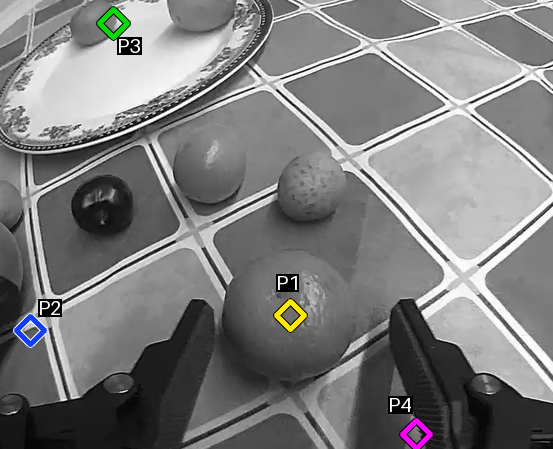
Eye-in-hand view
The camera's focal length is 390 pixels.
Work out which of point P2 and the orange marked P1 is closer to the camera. The nearer to the camera, of point P2 and the orange marked P1, is the orange marked P1.
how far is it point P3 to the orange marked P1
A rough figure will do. The segment joining point P3 and the orange marked P1 has a length of 29 centimetres.
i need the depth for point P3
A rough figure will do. The camera depth at point P3 is 27 centimetres.
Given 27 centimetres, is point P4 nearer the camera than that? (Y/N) Y
